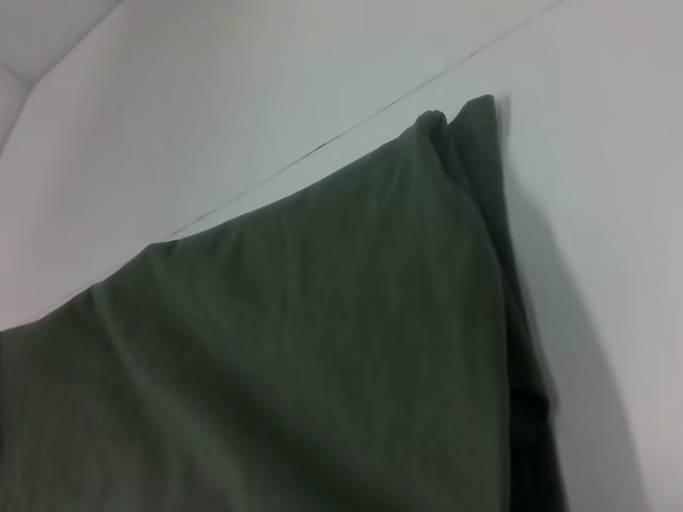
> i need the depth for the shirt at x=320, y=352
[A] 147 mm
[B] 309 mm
B
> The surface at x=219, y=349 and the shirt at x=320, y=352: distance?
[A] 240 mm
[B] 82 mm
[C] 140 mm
B
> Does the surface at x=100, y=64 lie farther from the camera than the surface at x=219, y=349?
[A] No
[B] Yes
B
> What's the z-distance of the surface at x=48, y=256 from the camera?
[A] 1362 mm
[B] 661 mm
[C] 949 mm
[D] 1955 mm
B
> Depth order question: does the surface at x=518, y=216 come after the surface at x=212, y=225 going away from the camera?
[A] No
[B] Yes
A
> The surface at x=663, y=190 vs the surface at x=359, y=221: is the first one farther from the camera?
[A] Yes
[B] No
B
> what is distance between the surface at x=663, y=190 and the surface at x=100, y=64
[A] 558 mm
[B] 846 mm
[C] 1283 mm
B
